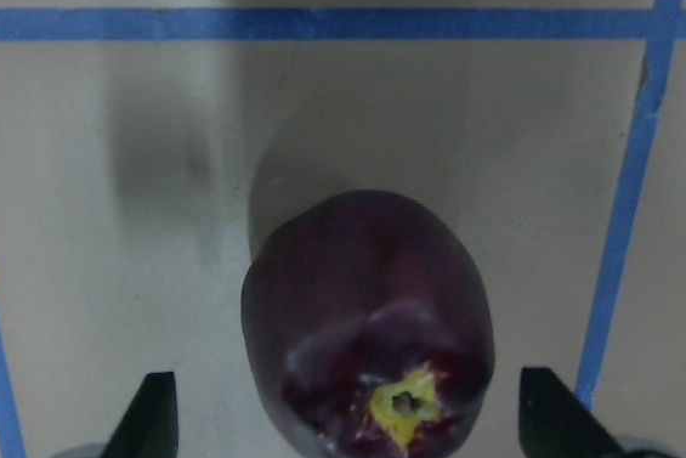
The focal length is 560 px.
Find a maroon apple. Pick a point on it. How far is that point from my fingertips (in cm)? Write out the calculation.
Where the fingertips would meet: pixel (344, 381), depth ≈ 16.0 cm
Maroon apple: pixel (366, 320), depth ≈ 14.2 cm
Forward = object depth - fingertip depth = 14.2 - 16.0 = -1.8 cm
Right of the fingertips ≈ 0.4 cm
Down from the fingertips ≈ -2.2 cm
Distance = sqrt(forward^2 + right^2 + down^2) = sqrt((-1.8)^2 + 0.4^2 + (-2.2)^2) = 2.9 cm
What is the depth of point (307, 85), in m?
0.182
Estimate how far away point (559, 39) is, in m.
0.184
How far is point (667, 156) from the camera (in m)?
0.203
